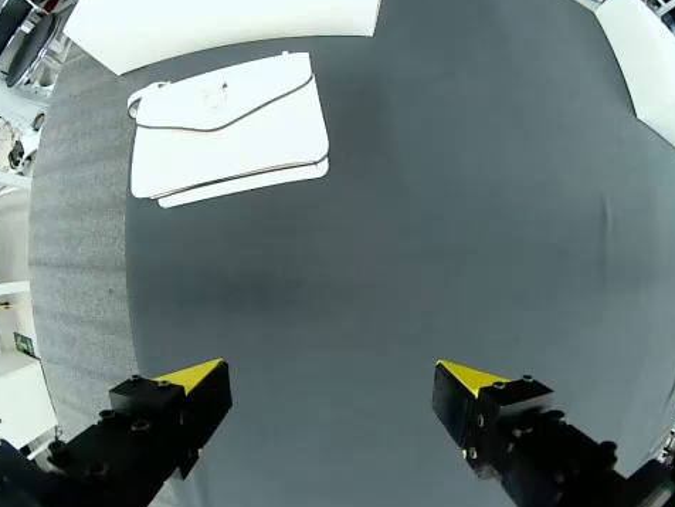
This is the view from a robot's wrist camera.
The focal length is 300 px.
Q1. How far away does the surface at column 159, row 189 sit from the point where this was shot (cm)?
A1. 24.7 cm

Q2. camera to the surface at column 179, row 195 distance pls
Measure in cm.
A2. 30.6 cm

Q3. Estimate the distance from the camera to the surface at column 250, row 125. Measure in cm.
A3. 25.1 cm

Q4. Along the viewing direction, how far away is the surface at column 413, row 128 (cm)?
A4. 31.9 cm

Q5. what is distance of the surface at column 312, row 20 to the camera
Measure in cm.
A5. 27.2 cm

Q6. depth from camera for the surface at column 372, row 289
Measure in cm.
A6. 31.9 cm

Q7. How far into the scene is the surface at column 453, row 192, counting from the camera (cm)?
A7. 32.0 cm

